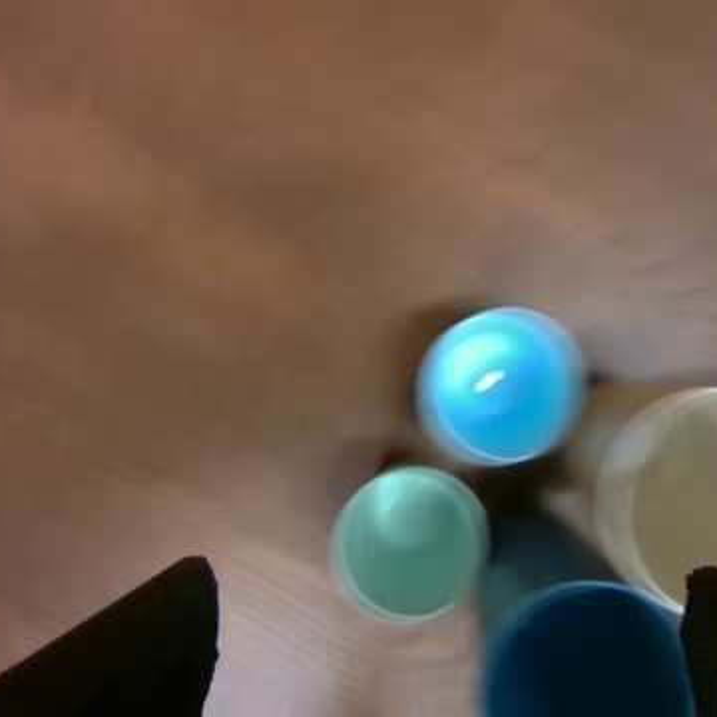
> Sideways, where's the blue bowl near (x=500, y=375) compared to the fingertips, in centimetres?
right 2.4
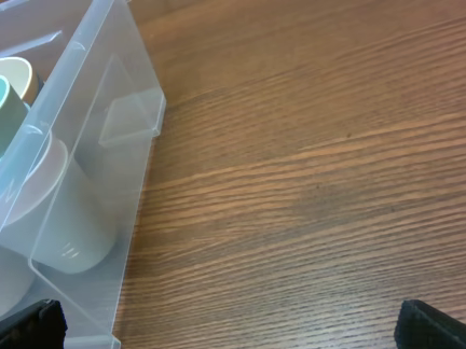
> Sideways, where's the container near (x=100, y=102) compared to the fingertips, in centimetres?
left 8.7
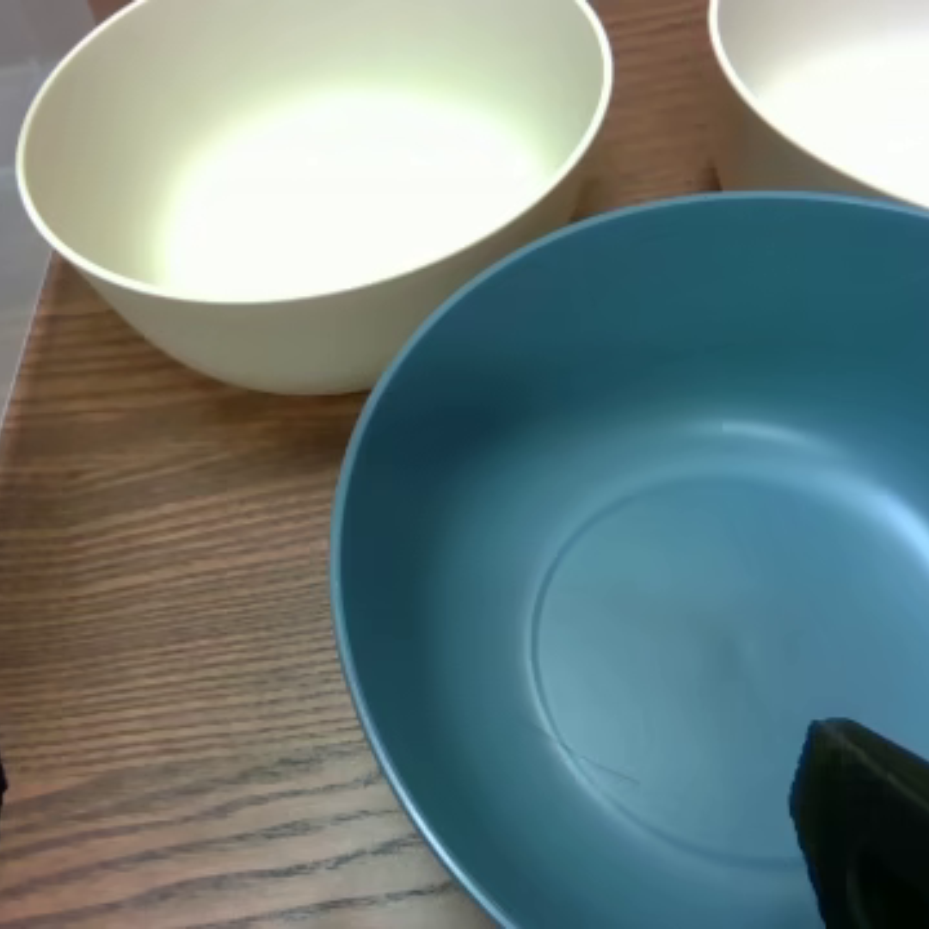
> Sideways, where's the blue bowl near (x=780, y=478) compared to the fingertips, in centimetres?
right 10.1
